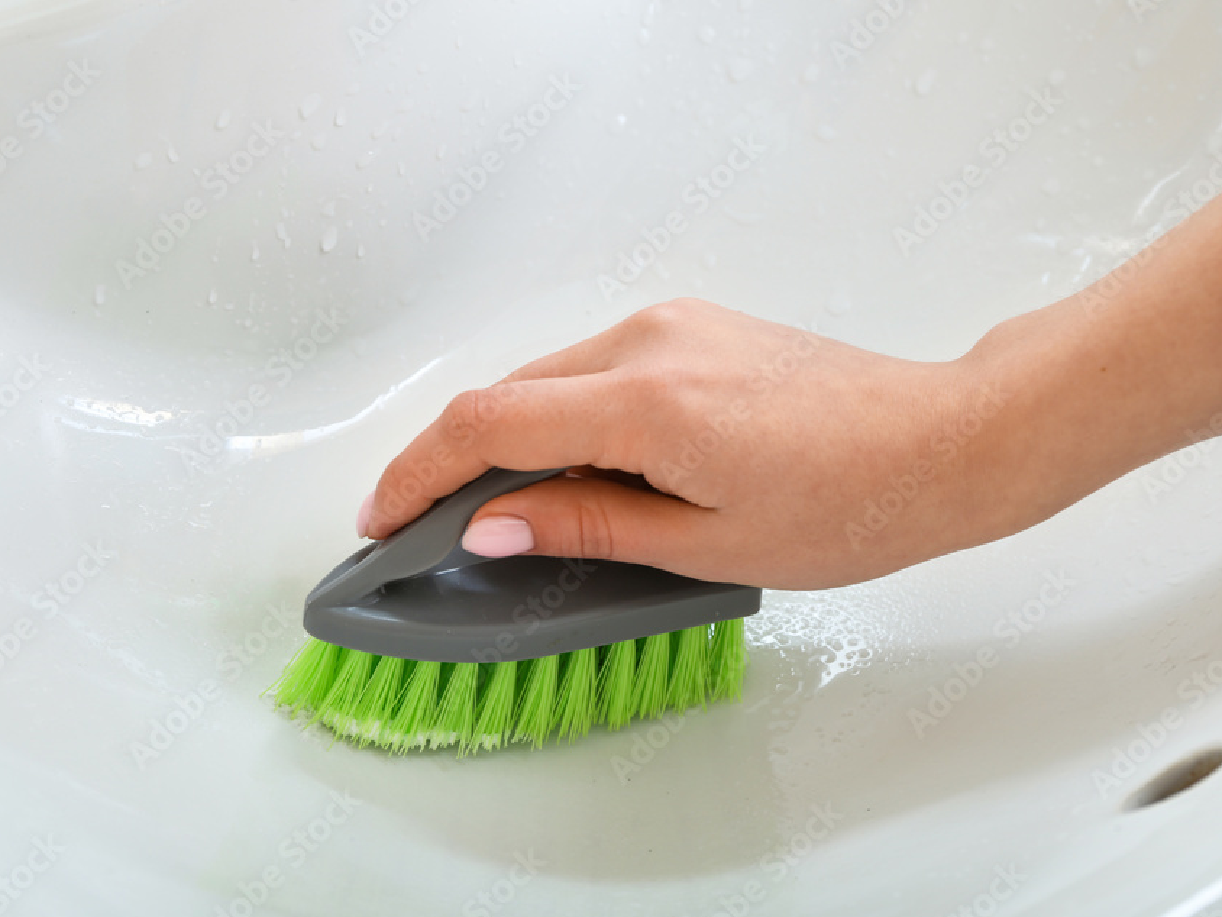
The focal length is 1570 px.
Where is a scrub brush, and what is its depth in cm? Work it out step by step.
Pixel: (506, 639)
Edge pixels: (297, 652), (740, 635)
Span in pixels = sqrt((740 - 297)^2 + (652 - 635)^2) = 443 px
Physical span ≈ 13.0 cm
Depth = focal length * physical span / span in pixels = 1570 * 13.0 / 443 = 46.1 cm
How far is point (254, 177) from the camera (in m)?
0.562
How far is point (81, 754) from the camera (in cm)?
42.7
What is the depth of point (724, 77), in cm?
61.1
